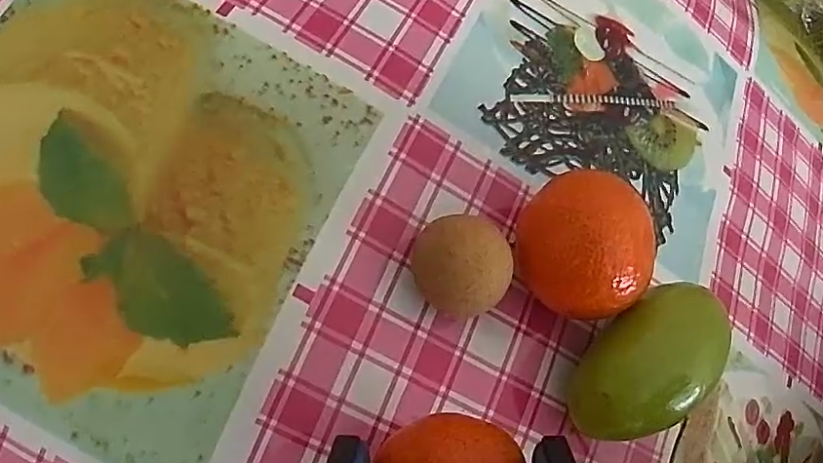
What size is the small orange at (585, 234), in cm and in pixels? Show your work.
Real span ≈ 3.8 cm
Opposite edges: (585, 170), (585, 319)
Span in the image = 319 - 170 = 149 px
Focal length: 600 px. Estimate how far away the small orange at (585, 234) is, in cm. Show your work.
Depth = focal length · real span / span in the image = 600 · 3.8 / 149 = 15.3 cm
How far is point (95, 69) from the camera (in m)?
0.127
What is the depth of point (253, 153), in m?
0.143
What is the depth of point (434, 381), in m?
0.154
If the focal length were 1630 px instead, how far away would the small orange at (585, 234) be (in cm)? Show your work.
Depth = focal length · real span / span in the image = 1630 · 3.8 / 149 = 41.6 cm
